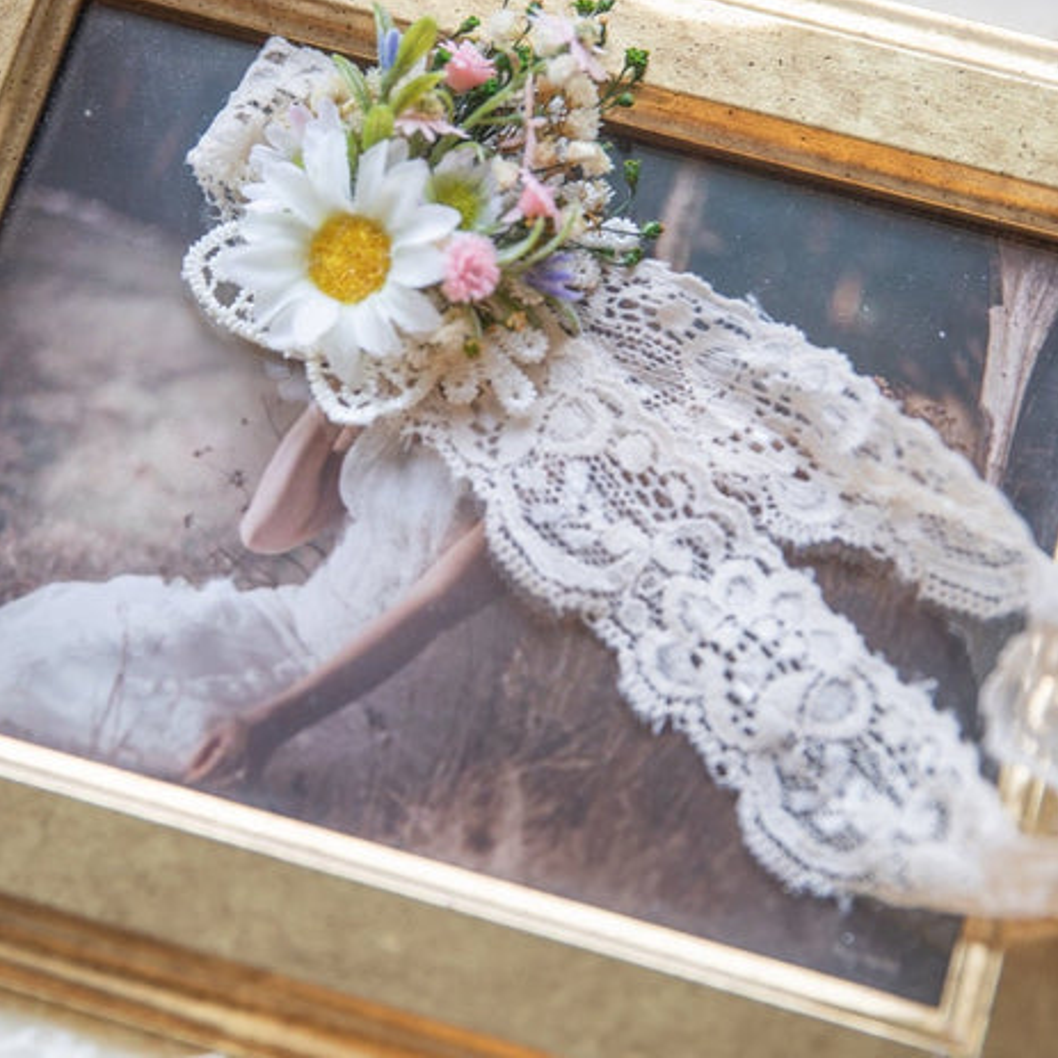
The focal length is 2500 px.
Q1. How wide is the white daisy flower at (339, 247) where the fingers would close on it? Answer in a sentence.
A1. In reality, the white daisy flower at (339, 247) is 4.2 cm wide.

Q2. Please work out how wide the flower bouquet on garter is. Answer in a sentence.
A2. The flower bouquet on garter measures 6.1 cm across.

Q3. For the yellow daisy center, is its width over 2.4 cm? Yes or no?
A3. No.

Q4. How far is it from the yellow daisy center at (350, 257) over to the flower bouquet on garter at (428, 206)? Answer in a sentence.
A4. In the real scene, the yellow daisy center at (350, 257) and the flower bouquet on garter at (428, 206) are separated by 1.4 cm, point to point.

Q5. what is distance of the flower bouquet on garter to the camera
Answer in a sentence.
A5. The flower bouquet on garter has a depth from the camera of 36.8 cm.

